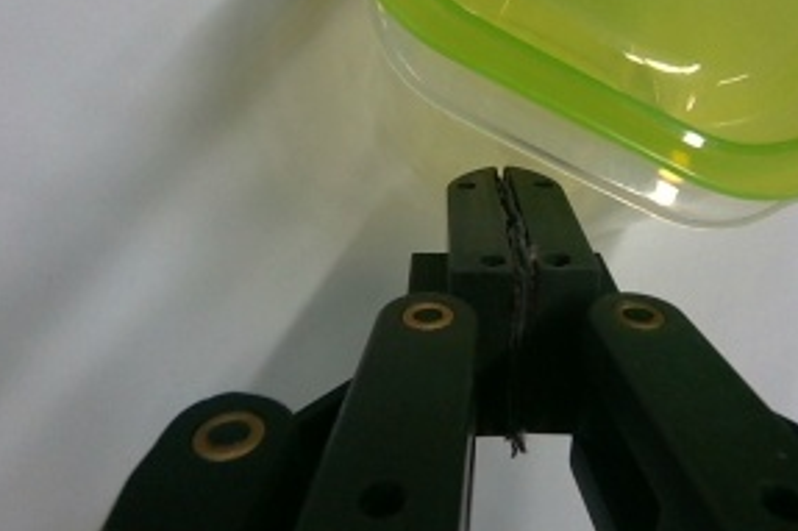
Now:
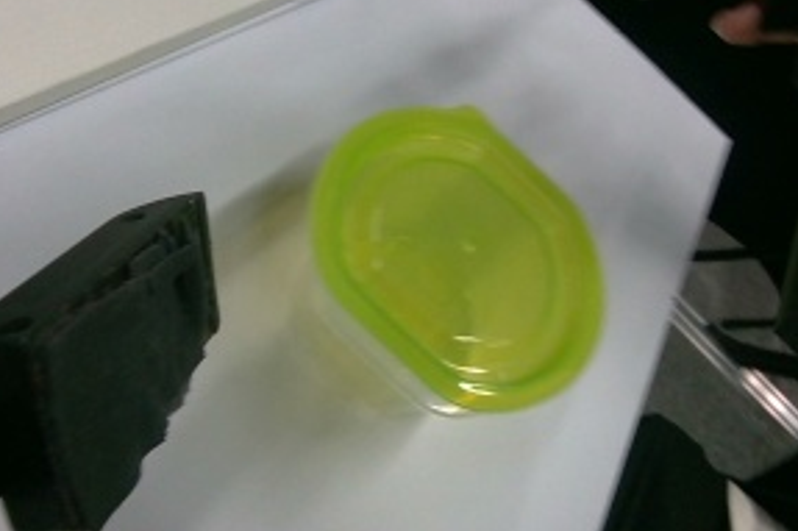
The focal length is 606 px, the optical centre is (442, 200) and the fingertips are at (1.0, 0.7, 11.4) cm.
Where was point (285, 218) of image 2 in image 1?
out of view
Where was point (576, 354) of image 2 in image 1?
out of view
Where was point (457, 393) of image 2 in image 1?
[702, 160]
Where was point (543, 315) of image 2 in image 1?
out of view
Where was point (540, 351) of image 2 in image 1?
out of view
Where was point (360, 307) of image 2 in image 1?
[484, 45]
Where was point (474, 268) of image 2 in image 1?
out of view
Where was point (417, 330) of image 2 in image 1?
[598, 66]
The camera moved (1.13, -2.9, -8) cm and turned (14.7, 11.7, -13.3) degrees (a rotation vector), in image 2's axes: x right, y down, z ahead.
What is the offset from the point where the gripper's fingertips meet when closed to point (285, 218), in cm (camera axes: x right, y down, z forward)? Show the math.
Same point in image 1: out of view, so can't triangulate
Depth by eye ≈ 23.5 cm
Right of the camera = (x - centre x) · depth / focal length = (285 - 442) · 23.5 / 606 = -6.1 cm
Down from the camera = (y - centre y) · depth / focal length = (218 - 200) · 23.5 / 606 = 0.7 cm
Offset = (right, down, depth) - fingertips = (-6.1, 0.7, 23.5) - (1.0, 0.7, 11.4) = (-7.1, 0.0, 12.1) cm
Between the fingers? no
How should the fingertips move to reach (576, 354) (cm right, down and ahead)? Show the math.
Same point in image 1: out of view, so can't triangulate
Depth by eye ≈ 18.6 cm
Right of the camera = (x - centre x) · depth / focal length = (576 - 442) · 18.6 / 606 = 4.1 cm
Down from the camera = (y - centre y) · depth / focal length = (354 - 200) · 18.6 / 606 = 4.7 cm
Offset = (right, down, depth) - fingertips = (4.1, 4.7, 18.6) - (1.0, 0.7, 11.4) = (3.1, 4.0, 7.2) cm
Between the fingers? no
